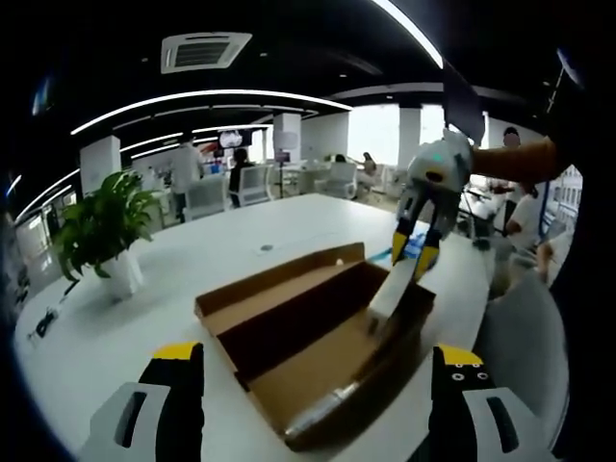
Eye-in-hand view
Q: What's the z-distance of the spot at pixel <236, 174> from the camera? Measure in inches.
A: About 94 in.
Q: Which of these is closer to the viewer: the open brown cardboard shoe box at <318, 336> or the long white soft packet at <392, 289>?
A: The long white soft packet.
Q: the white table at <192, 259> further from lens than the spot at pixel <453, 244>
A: No.
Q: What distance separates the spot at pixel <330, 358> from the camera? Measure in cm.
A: About 29 cm.
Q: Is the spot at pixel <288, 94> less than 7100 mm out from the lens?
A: Yes.
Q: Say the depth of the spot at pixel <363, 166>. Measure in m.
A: About 4.15 m.
